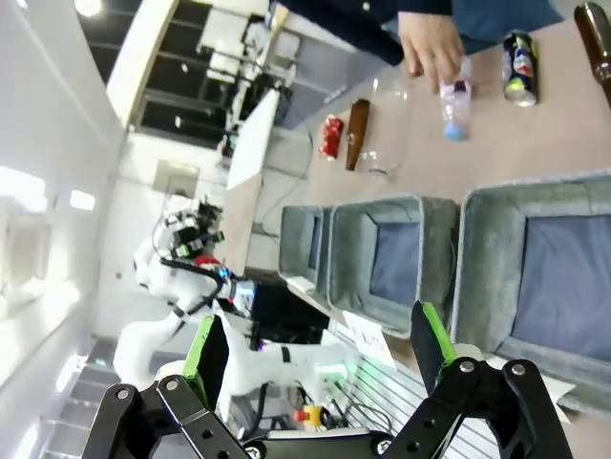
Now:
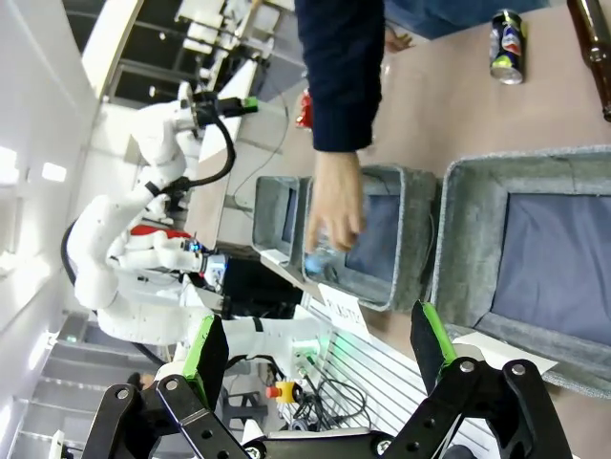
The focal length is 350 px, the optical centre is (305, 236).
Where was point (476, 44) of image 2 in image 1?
[489, 68]
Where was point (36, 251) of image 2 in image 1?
[65, 277]
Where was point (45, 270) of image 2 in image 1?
[74, 295]
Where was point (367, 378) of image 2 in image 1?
[393, 401]
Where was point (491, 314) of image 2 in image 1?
[511, 338]
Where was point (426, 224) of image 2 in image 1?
[447, 251]
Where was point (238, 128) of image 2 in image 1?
[264, 156]
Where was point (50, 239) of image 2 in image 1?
[79, 265]
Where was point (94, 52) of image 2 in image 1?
[118, 82]
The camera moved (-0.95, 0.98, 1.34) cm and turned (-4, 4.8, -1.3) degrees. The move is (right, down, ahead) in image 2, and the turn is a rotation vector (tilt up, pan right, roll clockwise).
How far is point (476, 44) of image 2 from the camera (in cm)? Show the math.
Match in image 1: (489, 68)
Lens distortion: too large to triangulate
Depth ≈ 49.4 cm
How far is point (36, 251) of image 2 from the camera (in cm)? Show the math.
Match in image 1: (65, 277)
Lens distortion: too large to triangulate
Depth ≈ 341.4 cm
